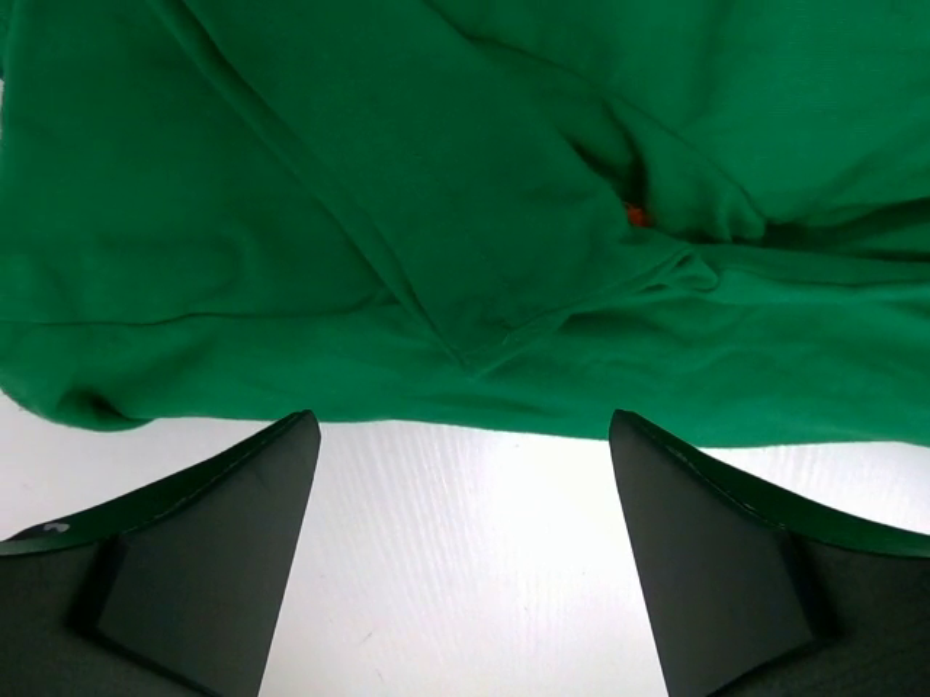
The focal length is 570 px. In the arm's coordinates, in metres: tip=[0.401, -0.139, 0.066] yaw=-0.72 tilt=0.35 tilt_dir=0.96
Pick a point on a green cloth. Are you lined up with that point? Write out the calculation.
Green cloth: at (346, 211)
Where the gripper would land: (467, 371)
Error right in the image ≈ -0.035 m
Error up in the image ≈ 0.044 m
Image right, in the arm's axes = (cos(yaw), sin(yaw)) = (cos(-0.72), sin(-0.72)) = (0.752, -0.659)
Image up, in the arm's axes = (-sin(yaw), cos(yaw)) = (0.659, 0.752)
Move = error right × image right + error up × image up = -0.035 × (0.752, -0.659) + 0.044 × (0.659, 0.752) = (0.003, 0.056) m
New position = tip + move = (0.401, -0.139) + (0.003, 0.056) = (0.404, -0.083) m
Length of the move = √(0.003² + 0.056²) = 0.056 m
Lined up (within 0.02 m)? 0.056 ≥ 0.02, so no
